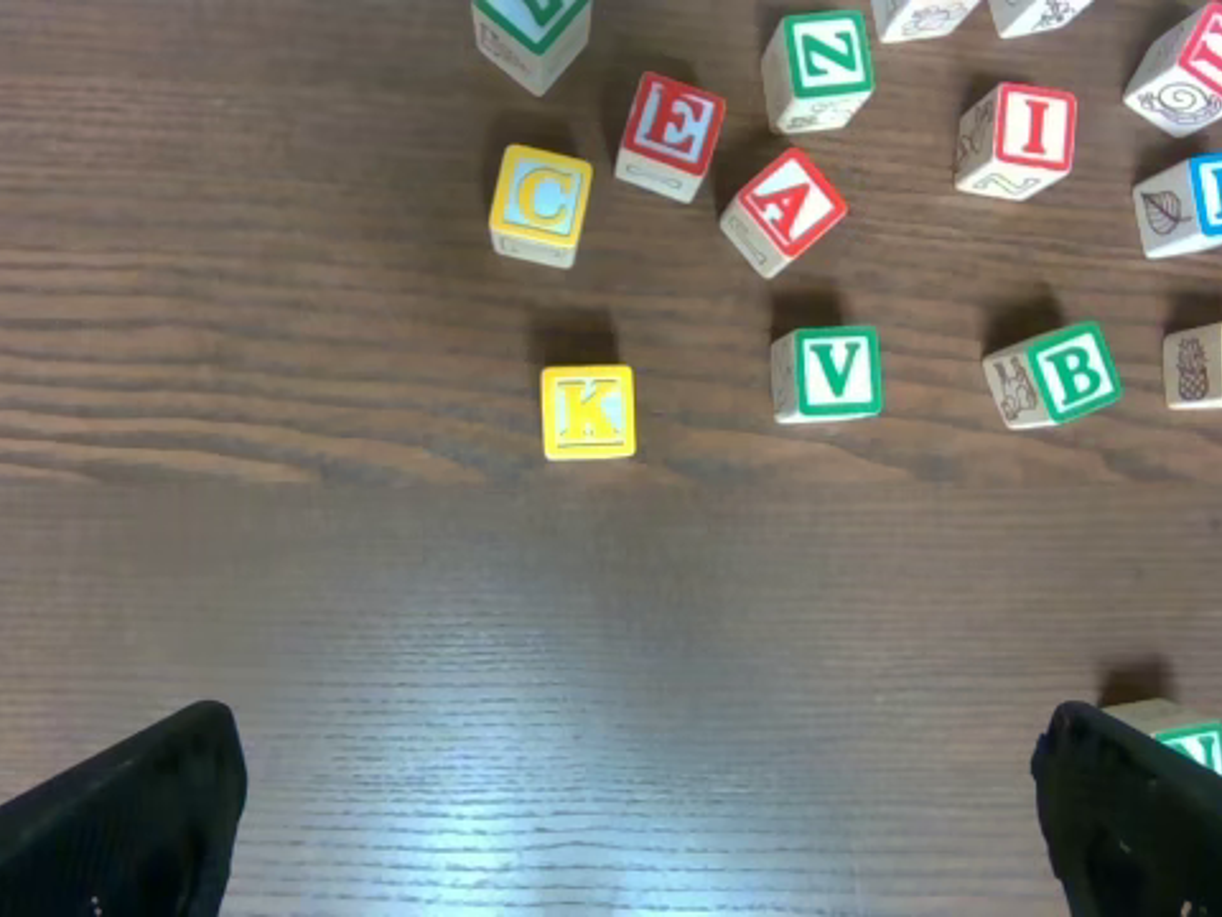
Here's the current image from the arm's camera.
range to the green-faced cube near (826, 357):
28.3 centimeters
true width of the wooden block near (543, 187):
3.0 centimeters
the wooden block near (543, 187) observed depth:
27.4 centimeters
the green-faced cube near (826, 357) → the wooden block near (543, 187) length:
11.1 centimeters
